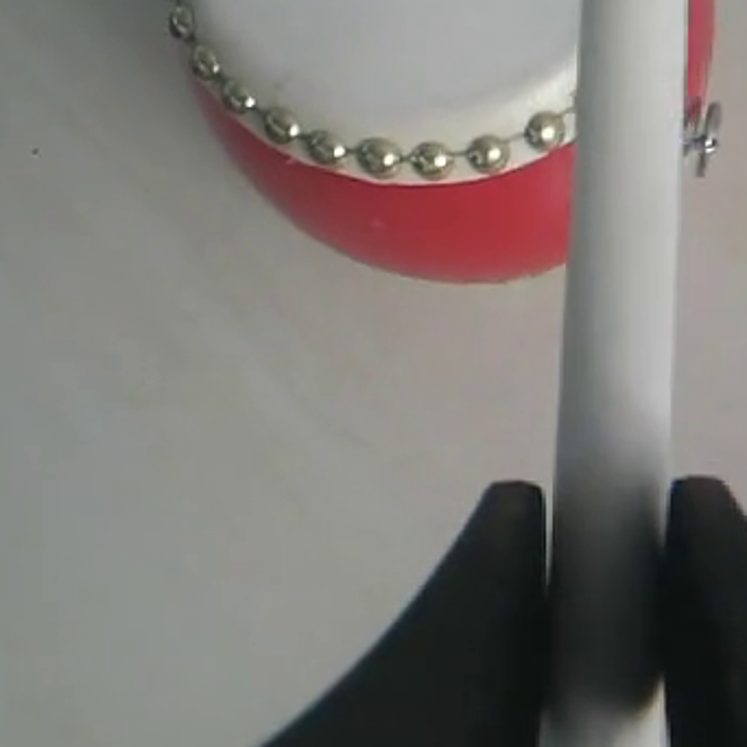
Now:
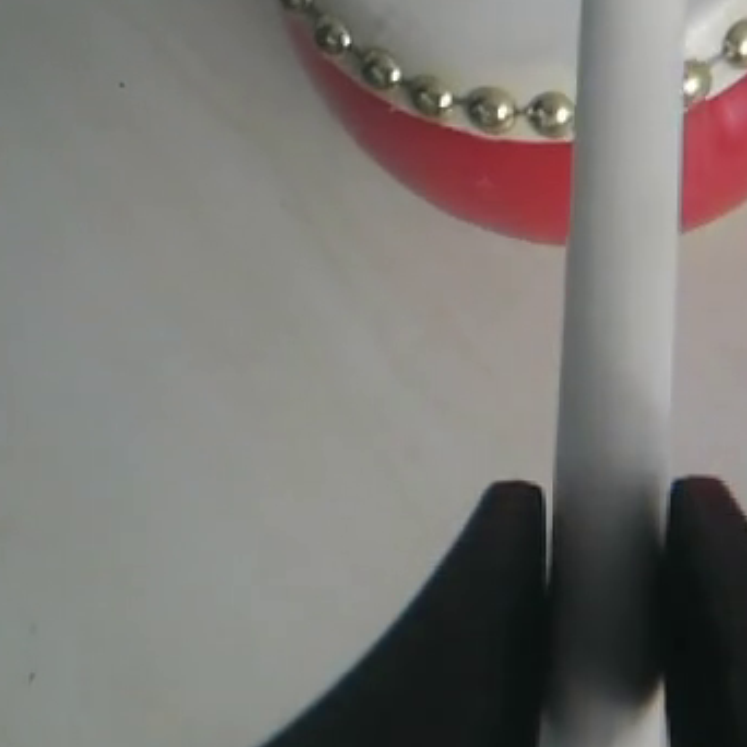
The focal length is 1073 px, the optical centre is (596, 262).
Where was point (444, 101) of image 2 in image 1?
[338, 151]
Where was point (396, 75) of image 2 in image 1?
[295, 130]
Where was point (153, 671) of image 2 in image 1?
[69, 698]
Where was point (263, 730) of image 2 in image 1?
[177, 746]
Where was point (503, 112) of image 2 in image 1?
[390, 159]
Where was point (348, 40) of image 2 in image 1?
[252, 101]
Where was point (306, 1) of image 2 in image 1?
[214, 69]
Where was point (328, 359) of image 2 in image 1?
[233, 396]
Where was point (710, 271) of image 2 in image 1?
hidden
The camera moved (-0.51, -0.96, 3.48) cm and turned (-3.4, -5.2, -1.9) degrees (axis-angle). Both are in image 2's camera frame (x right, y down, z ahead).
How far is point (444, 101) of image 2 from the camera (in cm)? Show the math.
In image 1: (338, 151)
Lens distortion: small
Without the rotation = (338, 151) rotated by (3.4, 5.2, 1.9) degrees = (442, 82)
Disparity in y = 82 - 101 = -19 px
Pixels from centre = 82 - 262 = -180 px
Depth = (focal length * move down - pixels from centre * move ahead) / disparity = (1073 * (-0.96) - (-180) * 3.48) / (-19) = (-1030.08 - (-626.4)) / (-19) = -403.68 / (-19) = 21.2 cm
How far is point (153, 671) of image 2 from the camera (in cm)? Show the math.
In image 1: (69, 698)
Lens distortion: small
Without the rotation = (69, 698) rotated by (3.4, 5.2, 1.9) degrees = (182, 595)
Disparity in y = 595 - 671 = -76 px
Pixels from centre = 595 - 262 = 333 px
Depth = (focal length * move down - pixels from centre * move ahead) / disparity = (1073 * (-0.96) - 333 * 3.48) / (-76) = (-1030.08 - 1158.84) / (-76) = -2188.92 / (-76) = 28.8 cm
